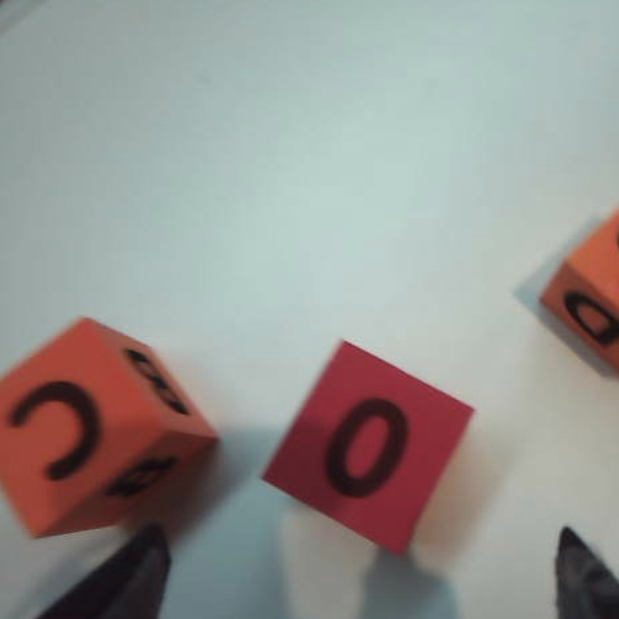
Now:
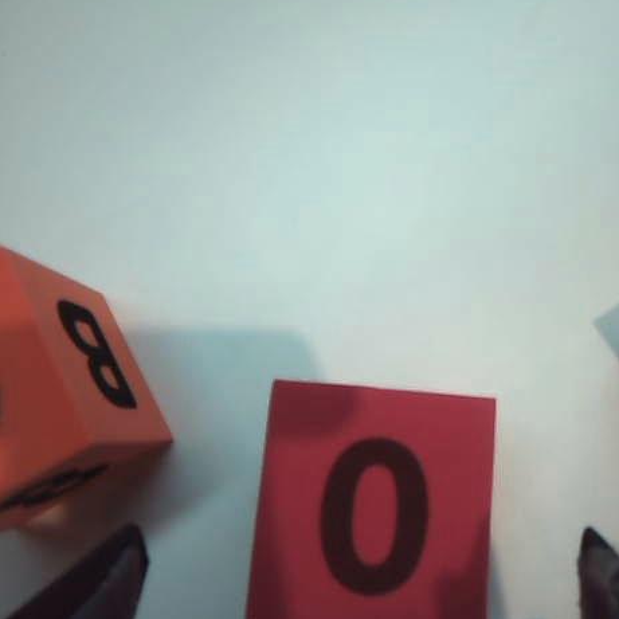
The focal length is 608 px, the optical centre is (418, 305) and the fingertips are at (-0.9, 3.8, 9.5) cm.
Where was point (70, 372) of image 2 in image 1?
[144, 389]
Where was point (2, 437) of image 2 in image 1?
[105, 437]
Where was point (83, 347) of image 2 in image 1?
[147, 376]
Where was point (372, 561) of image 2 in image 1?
[357, 475]
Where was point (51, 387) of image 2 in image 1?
[134, 399]
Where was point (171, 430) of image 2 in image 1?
[215, 432]
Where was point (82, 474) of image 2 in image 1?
[160, 466]
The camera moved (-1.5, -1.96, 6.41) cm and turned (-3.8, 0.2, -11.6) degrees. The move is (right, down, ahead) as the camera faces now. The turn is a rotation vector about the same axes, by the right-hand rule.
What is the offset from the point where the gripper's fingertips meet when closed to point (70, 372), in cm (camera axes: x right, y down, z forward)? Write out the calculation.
Same point in image 1: (144, 389)
Lens distortion: small
With the camera's turn undone = (144, 389) rotated by (3.8, -0.2, 11.6) degrees = (135, 292)
Disparity in y = 292 − 372 = -80 px
Pixels from centre = 292 − 305 = -13 px
Depth = (focal length × move down − pixels from centre × move ahead) ÷ disparity = (608 × (-1.96) − (-13) × 6.41) ÷ (-80) = (-1191.68 − (-83.33)) ÷ (-80) = -1108.35 ÷ (-80) = 13.9 cm
Right of the camera = (x − centre x) × depth ÷ focal length = (70 − 418) × 13.9 ÷ 608 = -8.0 cm
Down from the camera = (y − centre y) × depth ÷ focal length = (372 − 305) × 13.9 ÷ 608 = 1.5 cm
Offset = (right, down, depth) − fingertips = (-8.0, 1.5, 13.9) − (-0.9, 3.8, 9.5) = (-7.1, -2.3, 4.4) cm
Would the fingertips close on that exact spot? no
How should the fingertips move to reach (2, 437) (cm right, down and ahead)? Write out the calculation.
Same point in image 1: (105, 437)
Lens distortion: small
With the camera's turn undone = (105, 437) rotated by (3.8, -0.2, 11.6) degrees = (89, 331)
Disparity in y = 331 − 437 = -106 px
Pixels from centre = 331 − 305 = 26 px
Depth = (focal length × move down − pixels from centre × move ahead) ÷ disparity = (608 × (-1.96) − 26 × 6.41) ÷ (-106) = (-1191.68 − 166.66) ÷ (-106) = -1358.34 ÷ (-106) = 12.8 cm
Right of the camera = (x − centre x) × depth ÷ focal length = (2 − 418) × 12.8 ÷ 608 = -8.8 cm
Down from the camera = (y − centre y) × depth ÷ focal length = (437 − 305) × 12.8 ÷ 608 = 2.8 cm
Offset = (right, down, depth) − fingertips = (-8.8, 2.8, 12.8) − (-0.9, 3.8, 9.5) = (-7.9, -1.0, 3.3) cm
Would the fingertips close on that exact spot? no
